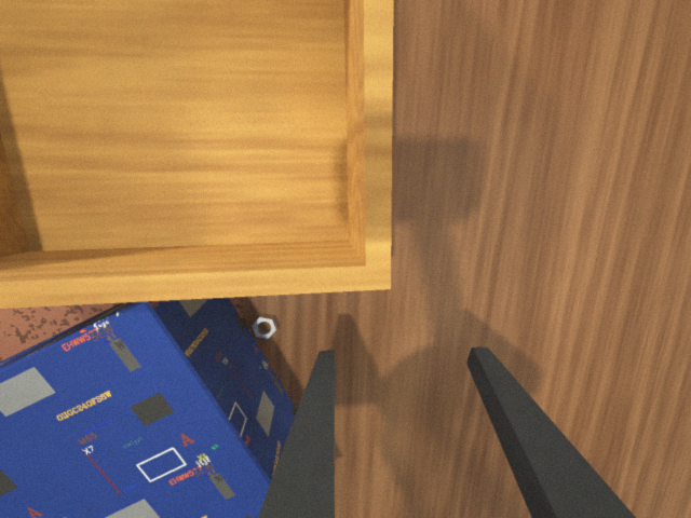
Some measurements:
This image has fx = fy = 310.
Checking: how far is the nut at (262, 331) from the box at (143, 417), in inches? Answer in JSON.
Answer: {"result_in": 2.2}
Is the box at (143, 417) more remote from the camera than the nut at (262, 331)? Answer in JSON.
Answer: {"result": false}
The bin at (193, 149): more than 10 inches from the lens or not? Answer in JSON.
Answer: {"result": false}
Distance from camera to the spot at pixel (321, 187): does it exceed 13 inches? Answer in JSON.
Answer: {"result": false}
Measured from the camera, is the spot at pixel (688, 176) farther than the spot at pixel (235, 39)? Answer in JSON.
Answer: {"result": true}
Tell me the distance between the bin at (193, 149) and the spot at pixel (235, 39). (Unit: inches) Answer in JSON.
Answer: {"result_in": 1.8}
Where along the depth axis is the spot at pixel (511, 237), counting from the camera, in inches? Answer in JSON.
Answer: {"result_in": 5.8}
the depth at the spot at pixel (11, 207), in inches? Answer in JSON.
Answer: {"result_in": 4.7}
